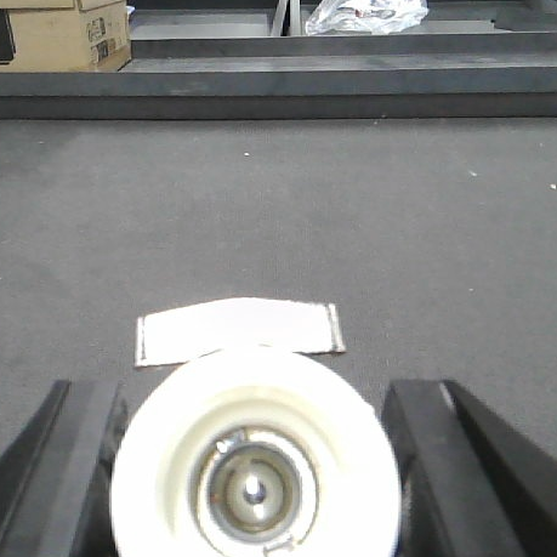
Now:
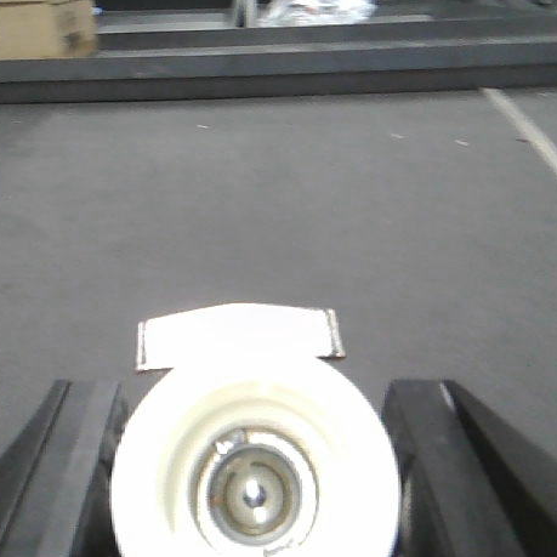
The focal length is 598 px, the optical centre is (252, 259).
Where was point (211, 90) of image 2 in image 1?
[256, 110]
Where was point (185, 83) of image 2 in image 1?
[227, 101]
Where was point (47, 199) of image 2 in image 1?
[70, 241]
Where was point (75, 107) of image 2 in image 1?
[105, 125]
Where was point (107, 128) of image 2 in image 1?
[139, 151]
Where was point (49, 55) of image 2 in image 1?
[77, 67]
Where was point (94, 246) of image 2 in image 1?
[121, 306]
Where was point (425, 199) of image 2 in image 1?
[513, 257]
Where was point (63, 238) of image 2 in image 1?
[86, 293]
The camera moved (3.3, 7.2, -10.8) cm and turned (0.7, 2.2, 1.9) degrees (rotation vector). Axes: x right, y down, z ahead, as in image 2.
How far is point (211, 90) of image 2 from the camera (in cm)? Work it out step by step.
Match in image 1: (256, 110)
Lens distortion: small
Without the rotation = (256, 110) rotated by (-0.7, -2.2, -1.9) degrees = (228, 118)
Shift in y = 118 − 90 = 28 px
Pixels from centre = 118 − 259 = -141 px
Depth = (focal length × move down − pixels from centre × move ahead) / shift = (598 × 7.2 − (-141) × (-10.8)) / 28 = (4305.6 − 1522.8) / 28 = 2782.8 / 28 = 99.4 cm
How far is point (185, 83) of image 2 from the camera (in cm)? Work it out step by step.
Match in image 1: (227, 101)
Lens distortion: small
Without the rotation = (227, 101) rotated by (-0.7, -2.2, -1.9) degrees = (199, 110)
Shift in y = 110 − 83 = 27 px
Pixels from centre = 110 − 259 = -149 px
Depth = (focal length × move down − pixels from centre × move ahead) / shift = (598 × 7.2 − (-149) × (-10.8)) / 27 = (4305.6 − 1609.2) / 27 = 2696.4 / 27 = 99.9 cm
